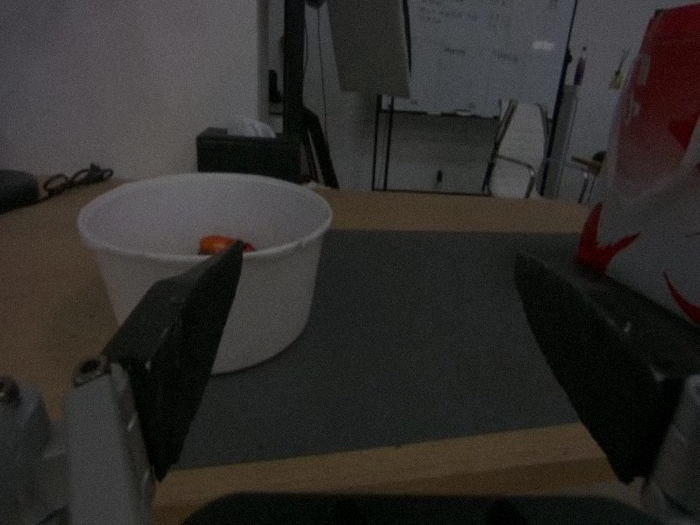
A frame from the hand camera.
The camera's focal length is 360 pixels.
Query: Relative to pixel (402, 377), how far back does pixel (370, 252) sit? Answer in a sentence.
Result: It's 9 inches farther away.
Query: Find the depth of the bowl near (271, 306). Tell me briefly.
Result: About 12 inches.
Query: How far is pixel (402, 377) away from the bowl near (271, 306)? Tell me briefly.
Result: Just about 5 inches.
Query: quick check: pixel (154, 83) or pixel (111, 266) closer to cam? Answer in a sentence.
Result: Pretty sure it's pixel (111, 266).
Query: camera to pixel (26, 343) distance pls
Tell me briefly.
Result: Roughly 13 inches from the viewpoint.
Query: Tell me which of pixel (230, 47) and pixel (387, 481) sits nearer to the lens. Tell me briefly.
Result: Closer: pixel (387, 481)
